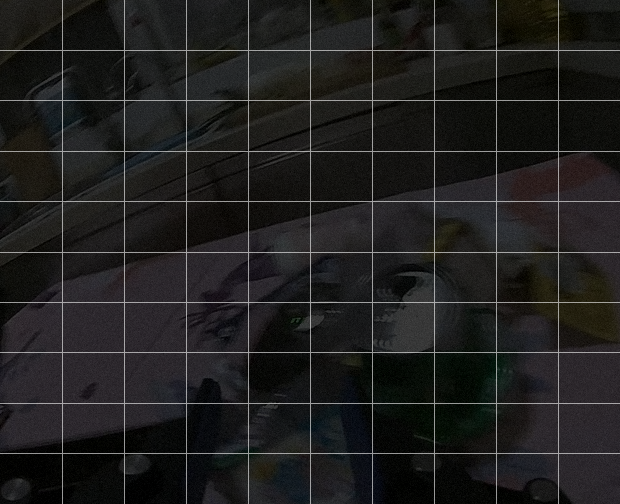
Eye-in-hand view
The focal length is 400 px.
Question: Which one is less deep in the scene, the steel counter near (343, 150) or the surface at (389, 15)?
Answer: steel counter near (343, 150)

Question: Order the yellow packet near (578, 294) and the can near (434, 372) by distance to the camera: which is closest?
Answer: can

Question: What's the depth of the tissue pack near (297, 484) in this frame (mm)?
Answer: 186

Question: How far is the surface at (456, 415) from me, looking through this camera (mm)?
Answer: 185

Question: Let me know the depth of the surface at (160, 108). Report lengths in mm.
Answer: 1102

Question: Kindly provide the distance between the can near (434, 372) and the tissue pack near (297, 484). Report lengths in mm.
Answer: 92

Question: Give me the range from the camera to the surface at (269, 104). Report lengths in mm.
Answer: 755

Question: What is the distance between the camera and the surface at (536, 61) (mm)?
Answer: 672

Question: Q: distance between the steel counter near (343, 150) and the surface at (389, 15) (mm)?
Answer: 647

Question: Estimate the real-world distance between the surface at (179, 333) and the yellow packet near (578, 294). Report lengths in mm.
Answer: 380

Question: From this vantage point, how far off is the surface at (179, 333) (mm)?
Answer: 405

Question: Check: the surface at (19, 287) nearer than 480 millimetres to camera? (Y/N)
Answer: N.

